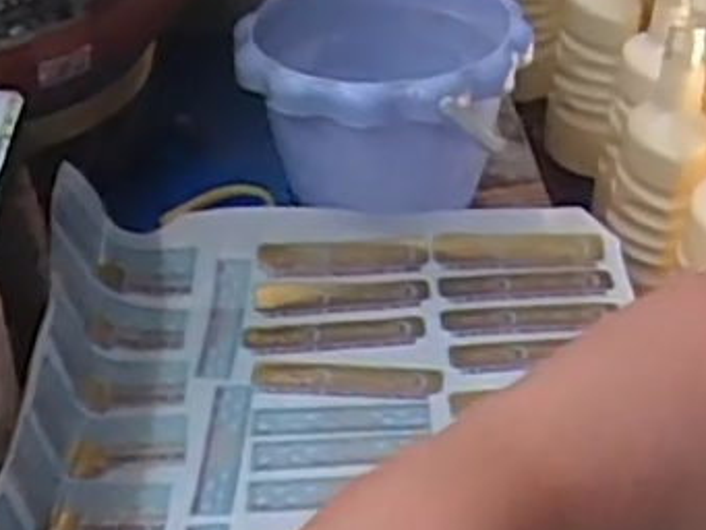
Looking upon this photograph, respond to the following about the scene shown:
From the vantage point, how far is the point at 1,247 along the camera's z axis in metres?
0.496

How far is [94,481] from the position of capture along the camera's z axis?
1.758 feet

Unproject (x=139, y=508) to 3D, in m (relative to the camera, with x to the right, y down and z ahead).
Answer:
(-0.093, 0.106, 0.524)

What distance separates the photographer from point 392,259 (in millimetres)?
653

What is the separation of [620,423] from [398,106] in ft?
0.998

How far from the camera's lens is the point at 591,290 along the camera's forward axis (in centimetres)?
63.9

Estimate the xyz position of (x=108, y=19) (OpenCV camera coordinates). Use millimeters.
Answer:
(-120, -121, 588)

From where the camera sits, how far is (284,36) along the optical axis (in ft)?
2.171

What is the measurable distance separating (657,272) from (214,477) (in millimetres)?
531

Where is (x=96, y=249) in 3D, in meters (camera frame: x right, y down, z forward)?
(-0.136, -0.008, 0.636)

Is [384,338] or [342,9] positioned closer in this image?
[384,338]

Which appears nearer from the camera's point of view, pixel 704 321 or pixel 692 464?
pixel 692 464

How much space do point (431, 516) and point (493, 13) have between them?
0.459 meters

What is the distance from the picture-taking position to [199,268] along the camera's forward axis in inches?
25.56

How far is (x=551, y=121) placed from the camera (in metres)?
1.209

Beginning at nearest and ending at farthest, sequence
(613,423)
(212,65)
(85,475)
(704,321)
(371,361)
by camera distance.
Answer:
1. (613,423)
2. (704,321)
3. (85,475)
4. (371,361)
5. (212,65)

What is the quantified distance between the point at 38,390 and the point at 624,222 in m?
0.572

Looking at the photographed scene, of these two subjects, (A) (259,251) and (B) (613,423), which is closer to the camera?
(B) (613,423)

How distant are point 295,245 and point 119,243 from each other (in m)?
0.096

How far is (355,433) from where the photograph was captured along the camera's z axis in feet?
1.813

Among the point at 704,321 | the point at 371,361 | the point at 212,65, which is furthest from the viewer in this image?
the point at 212,65

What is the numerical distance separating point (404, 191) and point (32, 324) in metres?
0.237

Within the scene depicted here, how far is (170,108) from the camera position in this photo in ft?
2.516
